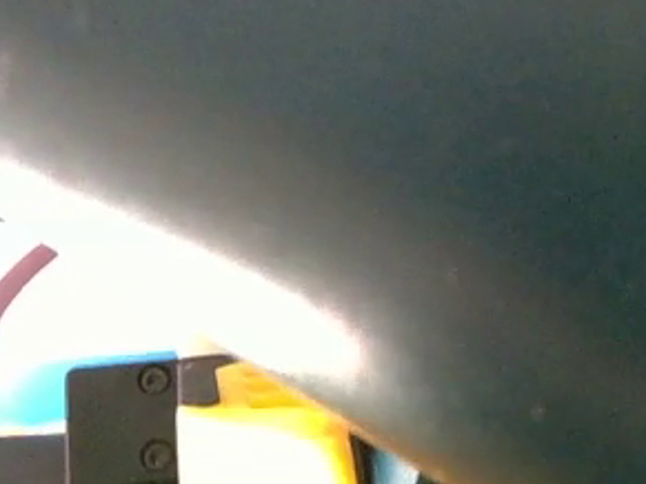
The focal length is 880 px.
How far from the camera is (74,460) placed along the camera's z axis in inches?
7.04

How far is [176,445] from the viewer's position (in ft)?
0.60

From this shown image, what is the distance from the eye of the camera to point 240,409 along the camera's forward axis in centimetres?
13.8

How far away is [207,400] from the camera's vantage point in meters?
0.14

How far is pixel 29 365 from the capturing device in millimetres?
719

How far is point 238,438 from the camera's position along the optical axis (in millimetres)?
123
